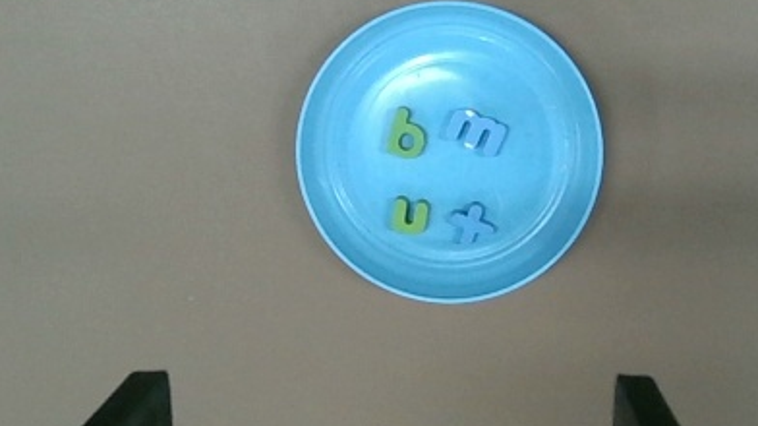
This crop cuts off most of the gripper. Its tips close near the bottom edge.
Query: On which side, left or right, of the fingers is the blue plus-shaped letter at (468, 221)?
Result: right
Query: Which way in the onboard image, up or down, gets the tool pointing at the blue plate at (453, 150)?
Result: up
Query: how much to nudge the hand left or right for the blue plate at (453, 150)
Measure in centimeters. No need to be exact.
Result: 2 centimetres right
